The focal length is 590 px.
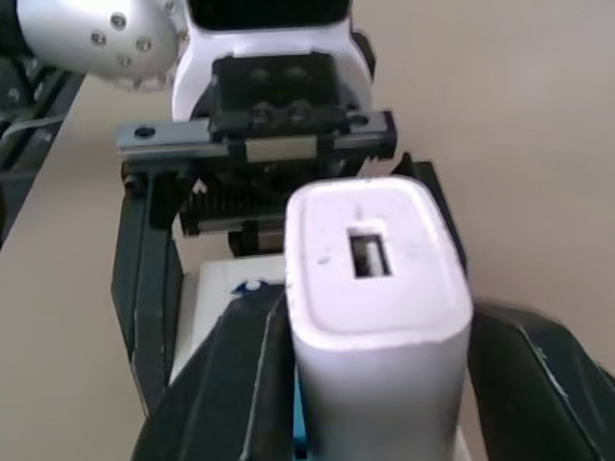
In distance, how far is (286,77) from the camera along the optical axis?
0.164 meters

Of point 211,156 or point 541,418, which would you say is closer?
point 541,418

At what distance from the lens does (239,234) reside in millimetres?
182

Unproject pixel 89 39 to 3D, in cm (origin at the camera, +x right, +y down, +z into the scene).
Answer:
(-8.6, -7.6, 23.9)

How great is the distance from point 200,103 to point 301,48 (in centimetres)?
3.4

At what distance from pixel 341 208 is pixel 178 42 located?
0.582 ft

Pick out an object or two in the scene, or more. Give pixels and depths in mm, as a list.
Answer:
- white charger [378, 350]: 73 mm

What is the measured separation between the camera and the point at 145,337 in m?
0.130

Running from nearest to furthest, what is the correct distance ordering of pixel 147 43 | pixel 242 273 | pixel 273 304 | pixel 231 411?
pixel 231 411
pixel 273 304
pixel 242 273
pixel 147 43

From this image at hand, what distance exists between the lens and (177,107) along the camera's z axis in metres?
0.183

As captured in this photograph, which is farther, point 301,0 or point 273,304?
point 301,0

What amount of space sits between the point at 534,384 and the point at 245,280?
0.090 m

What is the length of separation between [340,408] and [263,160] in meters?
0.093

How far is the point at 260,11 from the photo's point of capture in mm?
158

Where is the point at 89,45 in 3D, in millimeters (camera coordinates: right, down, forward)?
(-87, -74, 241)

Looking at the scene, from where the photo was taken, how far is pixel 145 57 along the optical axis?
24.4 centimetres

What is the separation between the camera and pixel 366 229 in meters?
0.090

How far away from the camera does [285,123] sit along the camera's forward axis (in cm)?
15.4
